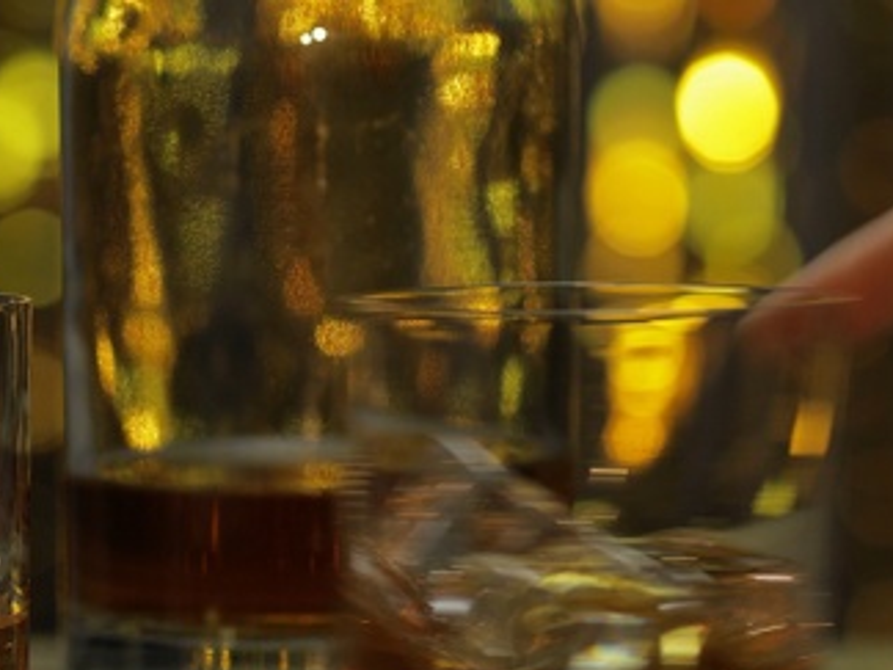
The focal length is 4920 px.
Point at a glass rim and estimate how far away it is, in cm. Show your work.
Pixel: (599, 301)
Edge pixels: (340, 301), (853, 296)
Size in the image = √((853 − 340)² + (301 − 296)²) = 513 px
Actual size ≈ 8.7 cm
Depth = focal length × actual size ÷ size in the image = 4920 × 8.7 ÷ 513 = 83.4 cm
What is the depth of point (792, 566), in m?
0.805
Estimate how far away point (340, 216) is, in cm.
92.7
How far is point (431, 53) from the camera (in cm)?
92.9
